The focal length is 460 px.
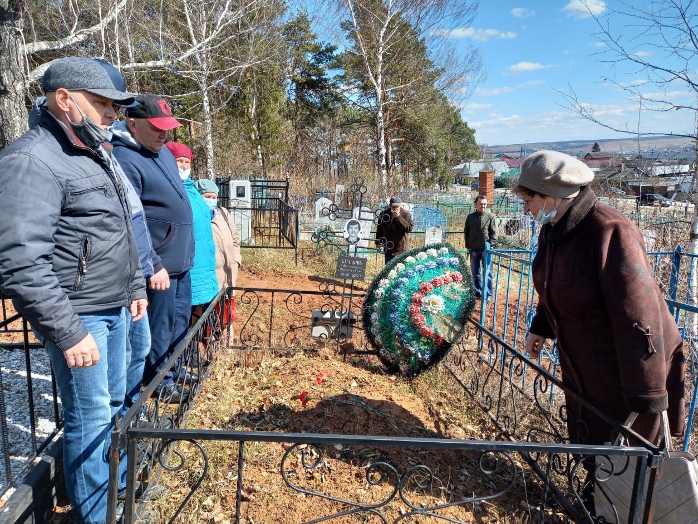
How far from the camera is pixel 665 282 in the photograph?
263 inches

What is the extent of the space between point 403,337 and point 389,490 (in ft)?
3.93

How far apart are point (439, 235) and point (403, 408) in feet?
23.4

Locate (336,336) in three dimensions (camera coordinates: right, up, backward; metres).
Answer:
(-0.12, -0.69, -4.28)

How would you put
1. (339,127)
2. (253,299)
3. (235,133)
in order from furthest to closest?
(339,127), (235,133), (253,299)

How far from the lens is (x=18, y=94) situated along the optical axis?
14.8ft

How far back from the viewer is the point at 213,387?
326 cm

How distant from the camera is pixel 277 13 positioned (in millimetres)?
15843

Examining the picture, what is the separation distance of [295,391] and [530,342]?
1601mm

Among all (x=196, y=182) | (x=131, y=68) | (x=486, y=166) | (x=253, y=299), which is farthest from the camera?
(x=486, y=166)

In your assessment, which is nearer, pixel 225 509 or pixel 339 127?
pixel 225 509

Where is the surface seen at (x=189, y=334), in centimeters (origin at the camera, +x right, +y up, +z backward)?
(-89, -41, -257)

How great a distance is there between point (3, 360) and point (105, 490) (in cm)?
220

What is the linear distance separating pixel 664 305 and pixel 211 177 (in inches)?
556

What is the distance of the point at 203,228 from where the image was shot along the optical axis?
11.2ft

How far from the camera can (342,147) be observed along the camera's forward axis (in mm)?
27025

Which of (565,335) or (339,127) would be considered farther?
(339,127)

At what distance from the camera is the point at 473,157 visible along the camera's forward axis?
169 feet

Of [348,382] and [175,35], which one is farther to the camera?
[175,35]

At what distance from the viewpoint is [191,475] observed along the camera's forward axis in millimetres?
2320

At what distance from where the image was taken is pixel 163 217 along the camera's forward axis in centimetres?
274

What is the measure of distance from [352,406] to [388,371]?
72cm

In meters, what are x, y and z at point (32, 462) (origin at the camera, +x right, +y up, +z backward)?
(-1.37, -0.87, -1.98)
